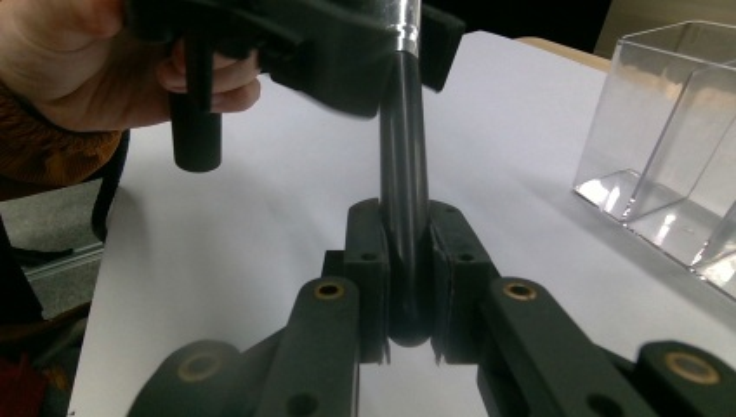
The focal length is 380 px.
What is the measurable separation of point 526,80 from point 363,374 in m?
0.371

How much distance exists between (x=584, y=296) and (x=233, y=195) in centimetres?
23.8

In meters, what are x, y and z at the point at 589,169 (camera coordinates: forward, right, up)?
(0.241, 0.143, 0.024)

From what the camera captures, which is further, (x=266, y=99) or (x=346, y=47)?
(x=266, y=99)

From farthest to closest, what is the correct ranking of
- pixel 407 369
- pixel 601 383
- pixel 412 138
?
1. pixel 407 369
2. pixel 412 138
3. pixel 601 383

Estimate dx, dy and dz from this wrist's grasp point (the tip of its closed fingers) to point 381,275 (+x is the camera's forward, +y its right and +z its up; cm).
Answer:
(-4.0, -0.6, -0.7)

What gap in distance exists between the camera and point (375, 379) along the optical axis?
0.167 meters

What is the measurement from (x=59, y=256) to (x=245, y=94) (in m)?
1.388

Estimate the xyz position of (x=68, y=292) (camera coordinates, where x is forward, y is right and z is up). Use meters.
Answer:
(1.105, -0.883, -0.253)

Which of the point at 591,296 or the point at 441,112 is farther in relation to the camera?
the point at 441,112

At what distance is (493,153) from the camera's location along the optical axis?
0.304 meters

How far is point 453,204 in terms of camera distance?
259mm

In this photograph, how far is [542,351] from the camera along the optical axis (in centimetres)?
5.3

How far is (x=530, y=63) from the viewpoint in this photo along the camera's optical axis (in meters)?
0.454

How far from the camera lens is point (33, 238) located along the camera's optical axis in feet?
4.216

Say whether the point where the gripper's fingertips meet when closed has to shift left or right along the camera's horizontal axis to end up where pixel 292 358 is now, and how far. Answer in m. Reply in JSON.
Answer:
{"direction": "left", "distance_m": 0.019}

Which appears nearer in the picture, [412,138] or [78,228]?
[412,138]

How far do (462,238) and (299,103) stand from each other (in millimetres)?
365

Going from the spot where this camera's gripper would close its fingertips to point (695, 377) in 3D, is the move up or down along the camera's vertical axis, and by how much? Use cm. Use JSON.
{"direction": "down", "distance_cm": 1.6}

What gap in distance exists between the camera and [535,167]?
0.286 m

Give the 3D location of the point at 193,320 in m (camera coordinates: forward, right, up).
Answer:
(0.199, -0.092, -0.060)

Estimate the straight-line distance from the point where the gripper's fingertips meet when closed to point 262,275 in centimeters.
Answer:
13.3

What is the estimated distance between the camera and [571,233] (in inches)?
8.98

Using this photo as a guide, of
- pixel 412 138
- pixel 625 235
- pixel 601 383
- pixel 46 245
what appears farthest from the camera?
pixel 46 245

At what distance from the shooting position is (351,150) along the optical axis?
1.068 feet

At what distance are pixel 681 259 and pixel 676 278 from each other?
0.040 feet
